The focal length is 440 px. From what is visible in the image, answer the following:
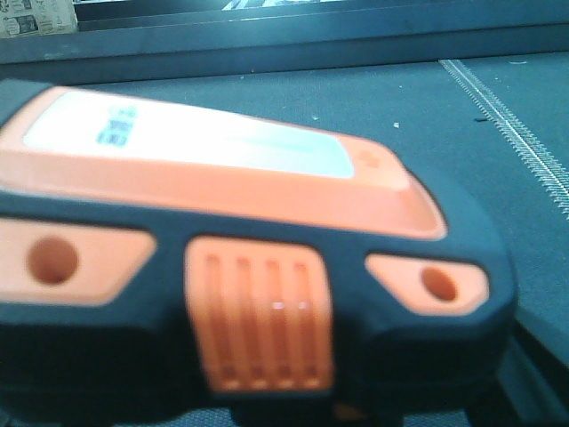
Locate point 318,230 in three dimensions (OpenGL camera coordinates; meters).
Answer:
(0.005, -0.004, -0.063)

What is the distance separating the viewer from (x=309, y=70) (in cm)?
65.3

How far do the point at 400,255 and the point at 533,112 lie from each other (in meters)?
0.504

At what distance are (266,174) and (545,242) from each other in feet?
1.005

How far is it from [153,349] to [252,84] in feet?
1.942

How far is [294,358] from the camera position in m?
0.060

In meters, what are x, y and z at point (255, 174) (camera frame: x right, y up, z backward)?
(-0.004, 0.004, -0.069)

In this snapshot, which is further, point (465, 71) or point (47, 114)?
point (465, 71)

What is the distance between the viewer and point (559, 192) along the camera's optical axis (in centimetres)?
35.7

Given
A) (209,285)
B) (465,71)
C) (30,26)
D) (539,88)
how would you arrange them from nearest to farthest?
(209,285)
(539,88)
(465,71)
(30,26)

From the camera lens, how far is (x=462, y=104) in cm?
51.5

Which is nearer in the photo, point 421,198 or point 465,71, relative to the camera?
point 421,198

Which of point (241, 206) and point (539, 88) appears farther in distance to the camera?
point (539, 88)

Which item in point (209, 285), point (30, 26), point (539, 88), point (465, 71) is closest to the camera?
point (209, 285)

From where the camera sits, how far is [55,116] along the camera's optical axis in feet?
0.235

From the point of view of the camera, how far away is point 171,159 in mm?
67

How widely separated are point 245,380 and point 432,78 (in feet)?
1.972

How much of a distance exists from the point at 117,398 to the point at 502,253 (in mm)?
58

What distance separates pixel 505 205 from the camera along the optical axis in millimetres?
349

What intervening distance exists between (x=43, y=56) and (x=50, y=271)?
715mm

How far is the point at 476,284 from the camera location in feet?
0.203

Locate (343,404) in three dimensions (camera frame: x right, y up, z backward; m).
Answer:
(0.009, -0.030, -0.064)

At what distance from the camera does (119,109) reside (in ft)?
0.256
